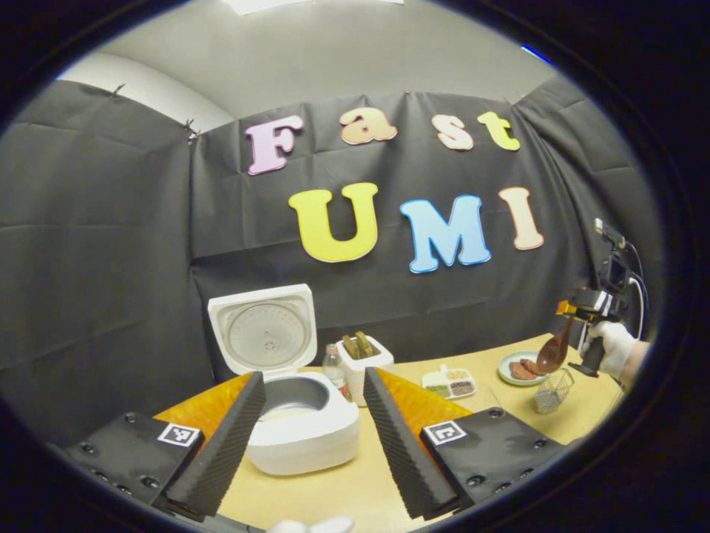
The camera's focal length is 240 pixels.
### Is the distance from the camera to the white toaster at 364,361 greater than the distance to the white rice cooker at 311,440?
yes

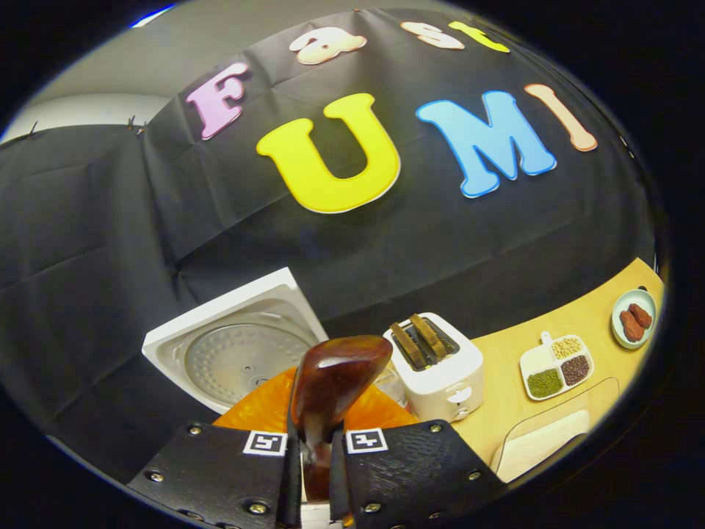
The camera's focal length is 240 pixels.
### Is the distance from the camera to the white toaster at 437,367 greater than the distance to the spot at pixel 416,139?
no

